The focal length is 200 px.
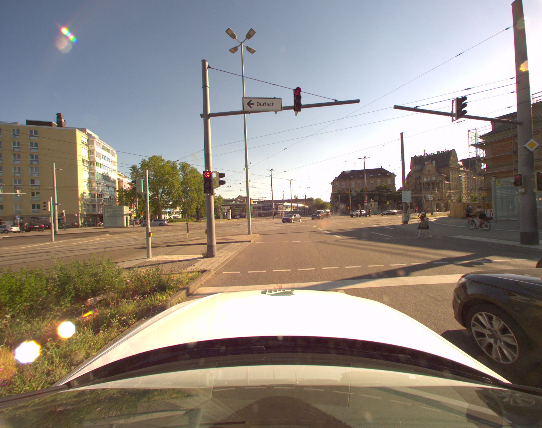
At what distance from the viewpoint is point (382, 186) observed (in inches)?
3005

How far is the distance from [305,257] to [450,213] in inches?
1421

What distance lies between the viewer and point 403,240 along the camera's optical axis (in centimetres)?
1106

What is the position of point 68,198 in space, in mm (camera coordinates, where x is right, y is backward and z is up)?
(-47242, -46422, 3194)

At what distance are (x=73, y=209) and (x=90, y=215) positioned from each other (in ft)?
17.7

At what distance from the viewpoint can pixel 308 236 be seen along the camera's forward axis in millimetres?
14416

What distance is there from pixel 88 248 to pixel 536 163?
44.0 m

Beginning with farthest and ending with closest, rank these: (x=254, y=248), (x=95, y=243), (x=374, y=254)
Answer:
1. (x=95, y=243)
2. (x=254, y=248)
3. (x=374, y=254)

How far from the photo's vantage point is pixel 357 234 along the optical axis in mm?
14540

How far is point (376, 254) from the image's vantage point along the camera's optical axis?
24.6 ft

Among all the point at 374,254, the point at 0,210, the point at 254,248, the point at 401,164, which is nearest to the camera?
the point at 374,254

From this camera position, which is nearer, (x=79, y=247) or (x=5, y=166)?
(x=79, y=247)

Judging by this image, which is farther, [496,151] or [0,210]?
[0,210]

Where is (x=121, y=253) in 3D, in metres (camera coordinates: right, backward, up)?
(-7.26, -9.60, -1.89)

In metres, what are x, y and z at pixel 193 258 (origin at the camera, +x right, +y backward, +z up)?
(-3.01, -7.50, -1.66)

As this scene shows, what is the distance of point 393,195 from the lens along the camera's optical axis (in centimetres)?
7624

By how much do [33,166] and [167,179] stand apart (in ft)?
86.5

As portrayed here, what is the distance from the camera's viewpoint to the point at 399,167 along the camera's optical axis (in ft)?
77.2

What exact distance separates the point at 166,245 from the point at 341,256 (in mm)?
9681

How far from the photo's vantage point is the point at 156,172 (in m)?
53.5

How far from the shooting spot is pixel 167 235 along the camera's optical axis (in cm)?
1769

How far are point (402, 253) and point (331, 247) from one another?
2764 mm

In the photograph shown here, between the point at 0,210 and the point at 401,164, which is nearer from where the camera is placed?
the point at 401,164
